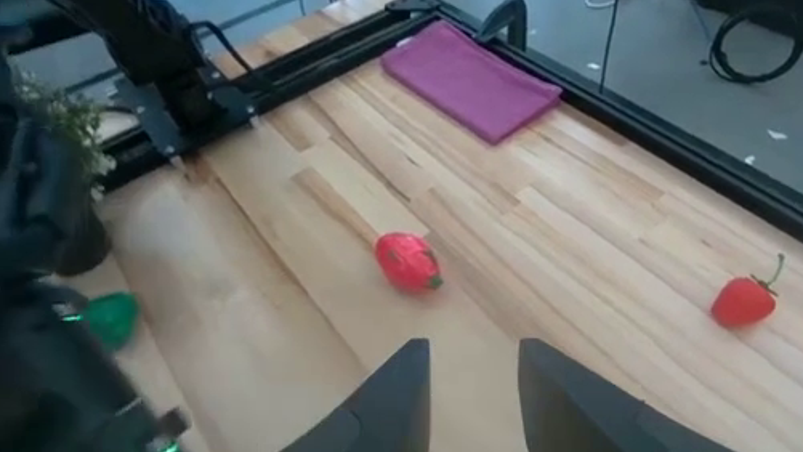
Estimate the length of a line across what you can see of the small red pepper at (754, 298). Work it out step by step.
Real size ≈ 3.8 cm
Edge pixels: (743, 276), (765, 318)
Apparent size = √((765 - 743)² + (318 - 276)²) = 47 px
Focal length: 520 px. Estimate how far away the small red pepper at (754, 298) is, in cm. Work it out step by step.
Depth = focal length · real size / apparent size = 520 · 3.8 / 47 = 42.0 cm
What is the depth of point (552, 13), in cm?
236.4
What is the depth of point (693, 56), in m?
2.09
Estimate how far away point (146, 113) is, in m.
0.65
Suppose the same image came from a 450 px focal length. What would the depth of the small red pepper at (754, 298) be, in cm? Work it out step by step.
Depth = focal length · real size / apparent size = 450 · 3.8 / 47 = 36.4 cm
